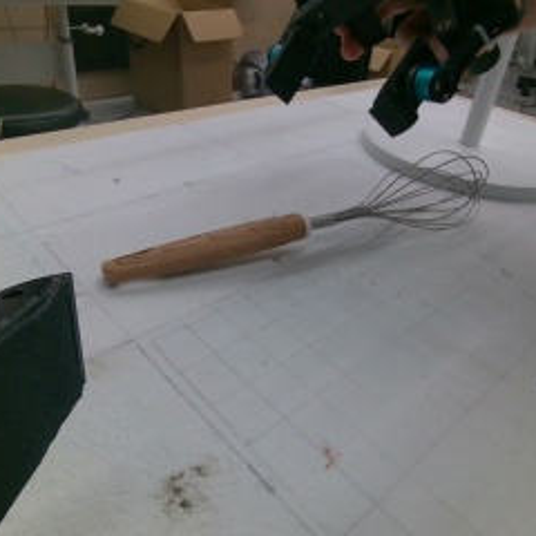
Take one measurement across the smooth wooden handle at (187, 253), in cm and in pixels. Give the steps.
Physical span ≈ 12.1 cm
Endpoints: (103, 275), (307, 224)
Span in pixels = √((307 − 103)² + (275 − 224)²) = 210 px
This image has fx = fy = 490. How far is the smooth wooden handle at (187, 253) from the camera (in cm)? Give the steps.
Depth = focal length × physical span / span in pixels = 490 × 12.1 / 210 = 28.2 cm
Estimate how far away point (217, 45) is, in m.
2.252
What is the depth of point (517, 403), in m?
0.219
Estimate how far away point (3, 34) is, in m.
1.924
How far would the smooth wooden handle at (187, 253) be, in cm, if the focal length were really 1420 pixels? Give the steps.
Depth = focal length × physical span / span in pixels = 1420 × 12.1 / 210 = 81.8 cm
